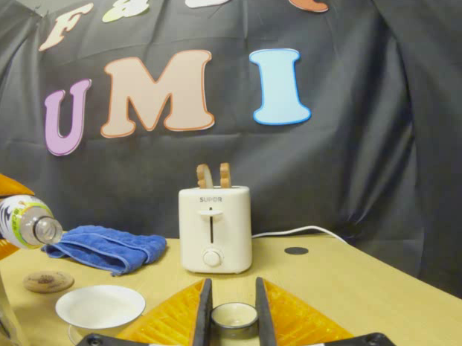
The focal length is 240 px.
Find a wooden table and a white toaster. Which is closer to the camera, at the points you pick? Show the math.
Wooden table: at (370, 291), depth ~ 29.6 cm
White toaster: at (214, 228), depth ~ 42.0 cm
Depths: 29.6 < 42.0
Answer: wooden table
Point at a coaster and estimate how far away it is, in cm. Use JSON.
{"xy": [48, 281], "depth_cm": 28.1}
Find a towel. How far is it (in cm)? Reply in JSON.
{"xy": [106, 248], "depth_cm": 43.7}
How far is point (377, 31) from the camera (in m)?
0.642
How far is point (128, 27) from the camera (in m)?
0.740
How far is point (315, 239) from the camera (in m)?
0.666
